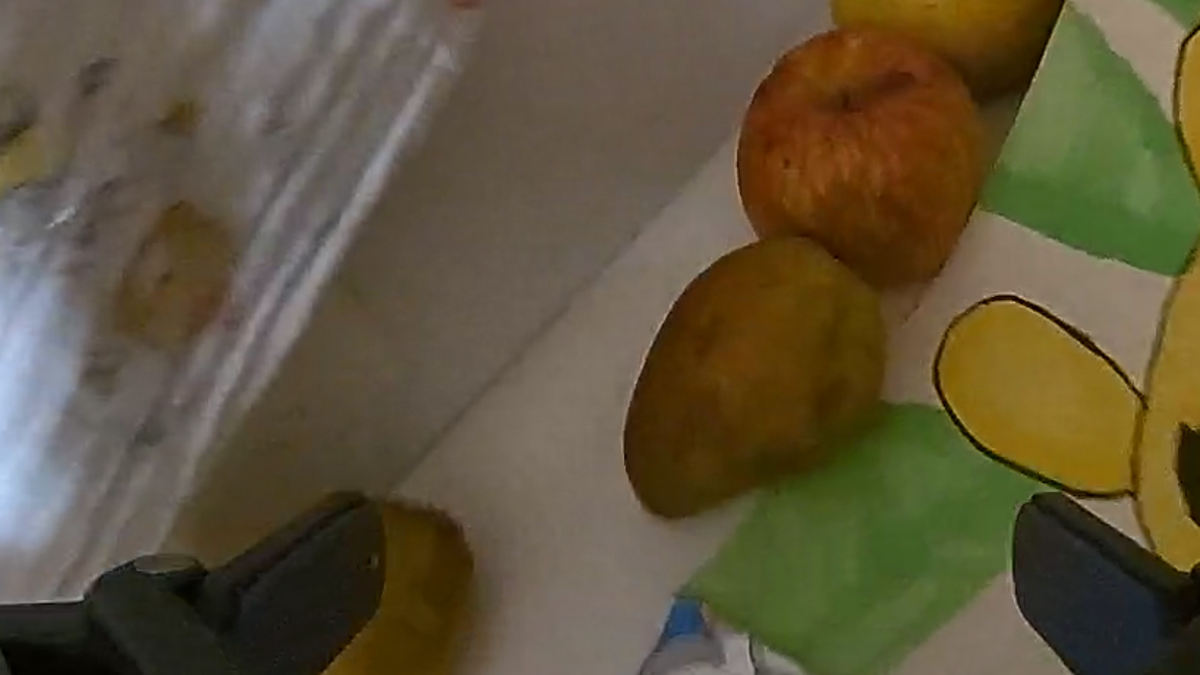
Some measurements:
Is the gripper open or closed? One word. Open
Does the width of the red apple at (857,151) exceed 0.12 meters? No
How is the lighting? The scene is dim, with a bright glare on the clear plastic at the left.
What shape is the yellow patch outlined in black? A rounded oval
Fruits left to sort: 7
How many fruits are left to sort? 7 fruits
